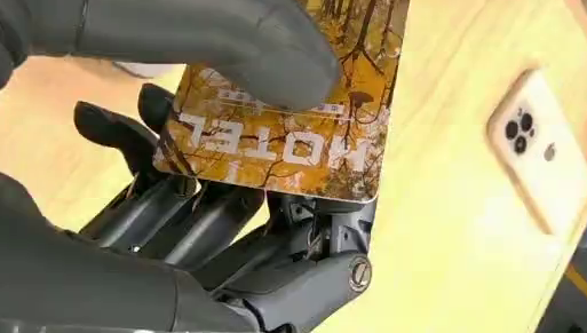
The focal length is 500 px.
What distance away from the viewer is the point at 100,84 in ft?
0.850

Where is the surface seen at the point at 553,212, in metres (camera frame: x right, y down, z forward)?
(0.255, 0.045, 0.466)

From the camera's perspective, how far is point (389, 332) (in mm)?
399

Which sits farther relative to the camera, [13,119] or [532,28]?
[532,28]

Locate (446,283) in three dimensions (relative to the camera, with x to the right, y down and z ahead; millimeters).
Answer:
(134, 102, 423)

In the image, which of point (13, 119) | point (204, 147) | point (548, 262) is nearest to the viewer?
point (204, 147)

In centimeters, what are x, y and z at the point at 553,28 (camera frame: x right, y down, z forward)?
(24.1, -12.9, 44.0)

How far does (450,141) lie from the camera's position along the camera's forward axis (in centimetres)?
39.9

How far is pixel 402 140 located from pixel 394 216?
0.197 ft

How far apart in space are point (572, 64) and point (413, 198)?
23.0cm

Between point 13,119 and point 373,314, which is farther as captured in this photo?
point 373,314

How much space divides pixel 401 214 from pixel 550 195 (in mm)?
179

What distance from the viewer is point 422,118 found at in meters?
0.380

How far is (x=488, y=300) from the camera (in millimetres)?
456

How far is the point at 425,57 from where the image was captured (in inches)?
14.59

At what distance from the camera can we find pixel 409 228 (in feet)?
1.286

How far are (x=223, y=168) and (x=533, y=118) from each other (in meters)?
0.384

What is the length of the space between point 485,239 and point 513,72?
0.152 m

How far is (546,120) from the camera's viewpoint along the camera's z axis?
0.435 m

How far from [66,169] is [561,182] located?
0.428 m

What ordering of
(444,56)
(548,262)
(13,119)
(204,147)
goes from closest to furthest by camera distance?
(204,147) → (13,119) → (444,56) → (548,262)

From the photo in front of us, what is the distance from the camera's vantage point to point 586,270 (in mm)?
1939
